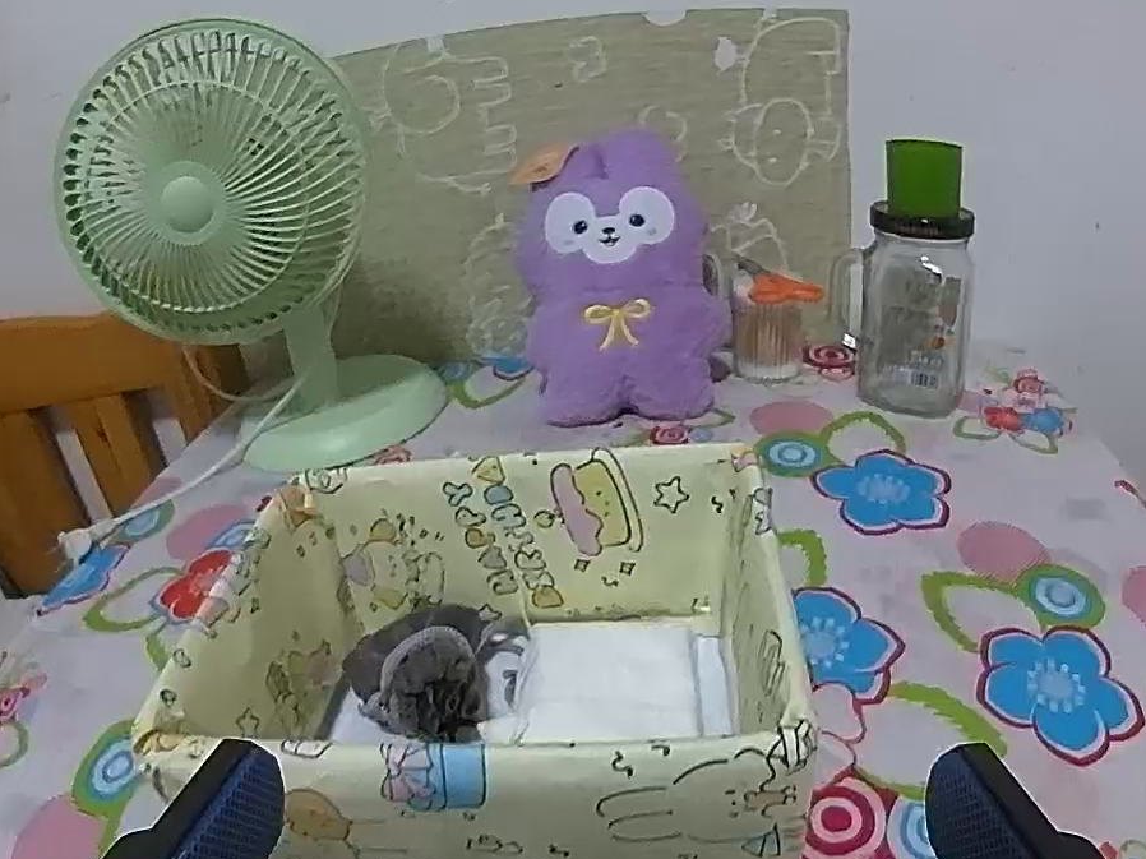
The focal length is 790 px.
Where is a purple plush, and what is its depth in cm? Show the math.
Position in the image: (625, 322)
Edge pixels: (528, 290), (701, 269)
Size in the image = √((701 − 528)² + (290 − 269)²) = 174 px
Physical size ≈ 12.1 cm
Depth = focal length × physical size / size in the image = 790 × 12.1 / 174 = 54.9 cm
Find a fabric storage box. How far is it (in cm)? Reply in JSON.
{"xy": [675, 830], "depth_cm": 19.8}
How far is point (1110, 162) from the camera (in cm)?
50.9
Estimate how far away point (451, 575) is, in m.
0.332
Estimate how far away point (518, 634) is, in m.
0.331
